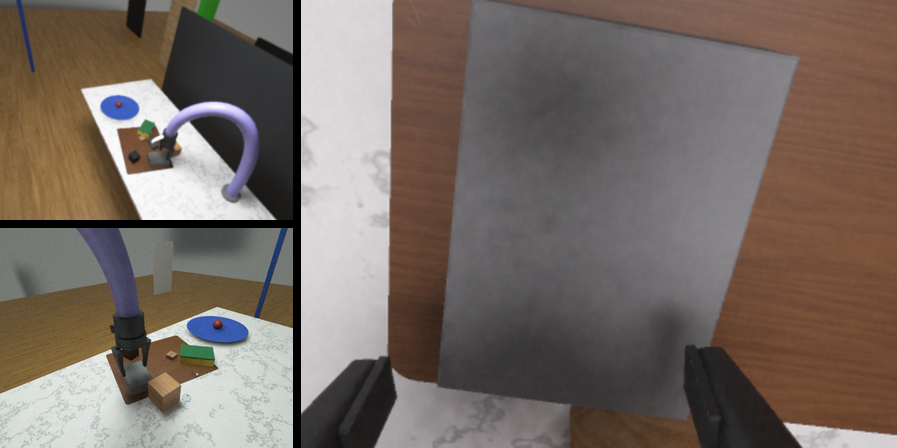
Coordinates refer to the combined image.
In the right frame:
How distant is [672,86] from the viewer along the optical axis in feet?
0.380

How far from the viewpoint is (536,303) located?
13.6 centimetres

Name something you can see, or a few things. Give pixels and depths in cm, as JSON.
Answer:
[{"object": "box", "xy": [599, 203], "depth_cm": 12.6}]

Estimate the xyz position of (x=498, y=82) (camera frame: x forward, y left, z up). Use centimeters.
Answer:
(11.4, 2.2, 3.1)

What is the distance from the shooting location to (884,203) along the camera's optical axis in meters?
0.160

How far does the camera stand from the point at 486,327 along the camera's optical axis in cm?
13.9

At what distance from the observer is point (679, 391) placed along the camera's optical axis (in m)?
0.149

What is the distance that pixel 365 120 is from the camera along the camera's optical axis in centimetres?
14.4

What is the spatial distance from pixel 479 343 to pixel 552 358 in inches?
0.78

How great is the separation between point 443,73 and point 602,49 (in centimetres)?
5.0

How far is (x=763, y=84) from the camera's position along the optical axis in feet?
0.382

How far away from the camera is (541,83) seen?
114 mm

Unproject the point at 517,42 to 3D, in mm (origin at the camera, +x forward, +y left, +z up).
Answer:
(111, 18, 39)
